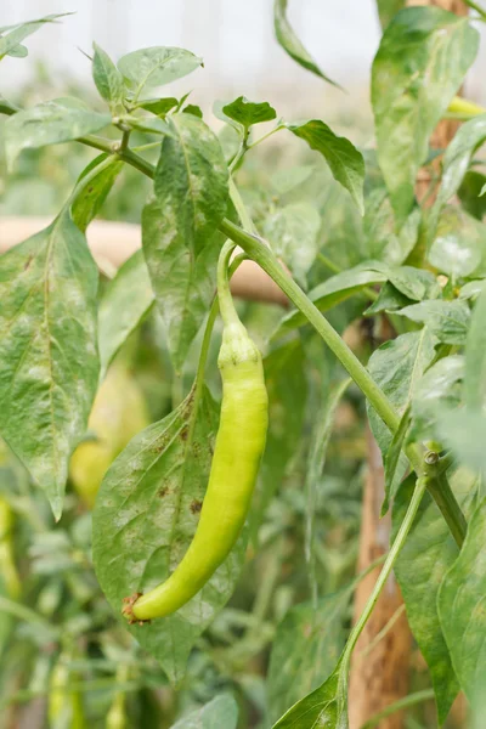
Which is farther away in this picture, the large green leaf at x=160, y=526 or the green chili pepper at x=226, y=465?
The large green leaf

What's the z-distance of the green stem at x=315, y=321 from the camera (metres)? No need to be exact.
0.48 metres

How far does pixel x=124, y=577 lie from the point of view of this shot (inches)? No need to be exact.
21 inches

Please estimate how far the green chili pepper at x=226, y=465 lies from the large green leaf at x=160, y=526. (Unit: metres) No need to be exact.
0.09 metres

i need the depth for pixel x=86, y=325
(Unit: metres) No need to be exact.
0.50 metres

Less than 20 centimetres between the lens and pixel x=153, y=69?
Nope

